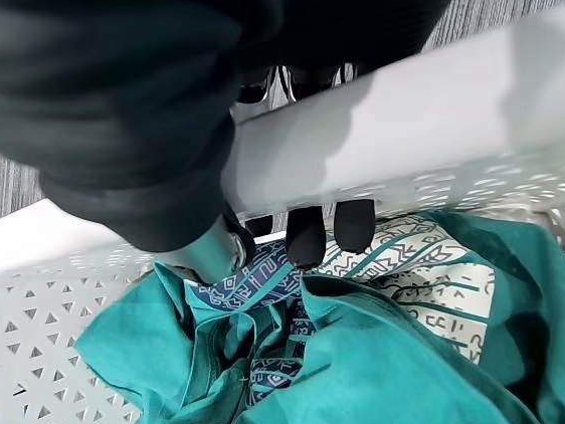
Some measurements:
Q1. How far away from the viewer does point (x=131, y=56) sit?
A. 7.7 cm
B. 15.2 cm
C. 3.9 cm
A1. C.

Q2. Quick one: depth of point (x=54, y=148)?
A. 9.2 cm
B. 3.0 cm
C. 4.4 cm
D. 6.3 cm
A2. C.

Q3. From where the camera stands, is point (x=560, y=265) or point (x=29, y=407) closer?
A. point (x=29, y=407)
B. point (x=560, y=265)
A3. B.

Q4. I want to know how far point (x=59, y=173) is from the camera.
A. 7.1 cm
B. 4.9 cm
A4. B.

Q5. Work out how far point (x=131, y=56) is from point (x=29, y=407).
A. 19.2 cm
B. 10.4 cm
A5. A.

